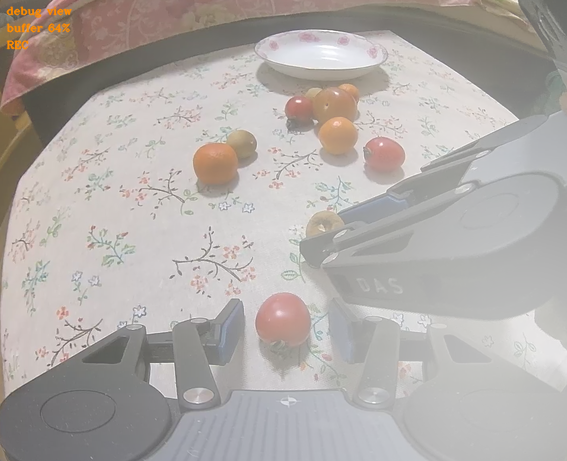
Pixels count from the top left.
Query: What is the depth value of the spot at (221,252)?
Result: 189 mm
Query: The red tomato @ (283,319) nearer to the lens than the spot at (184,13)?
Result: yep
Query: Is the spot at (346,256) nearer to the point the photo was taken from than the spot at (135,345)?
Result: nope
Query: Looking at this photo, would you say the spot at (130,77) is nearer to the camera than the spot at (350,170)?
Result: nope
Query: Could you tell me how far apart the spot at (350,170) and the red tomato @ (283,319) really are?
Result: 143 mm
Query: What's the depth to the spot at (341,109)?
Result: 244 mm
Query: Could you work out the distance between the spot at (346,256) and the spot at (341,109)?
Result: 183 mm
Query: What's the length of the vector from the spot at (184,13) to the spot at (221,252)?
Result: 405 mm
